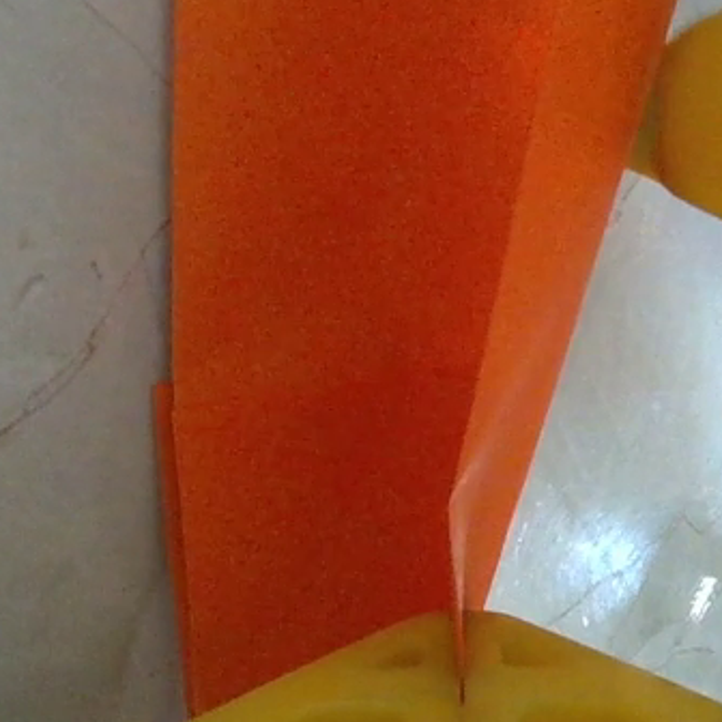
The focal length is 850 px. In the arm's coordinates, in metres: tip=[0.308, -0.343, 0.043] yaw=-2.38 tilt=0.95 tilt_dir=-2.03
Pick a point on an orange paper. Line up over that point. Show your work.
Orange paper: at (426, 5)
Going straight down, the gripper lands at: (342, 611)
Error right in the picture ≈ 0.010 m
Error up in the picture ≈ 0.072 m
Picture right, in the arm's axes = (cos(yaw), sin(yaw)) = (cos(-2.38), sin(-2.38)) = (-0.724, -0.690)
Picture up, in the arm's axes = (-sin(yaw), cos(yaw)) = (0.690, -0.724)
Move = error right · picture right + error up · picture up = 0.010 · (-0.724, -0.690) + 0.072 · (0.690, -0.724) = (0.042, -0.059) m
Goal = tip + move = (0.308, -0.343) + (0.042, -0.059) = (0.350, -0.402) m
Distance to move = √(0.042² + (-0.059)²) = 0.072 m
Lined up already (within 0.02 m)? 0.072 ≥ 0.02, so no
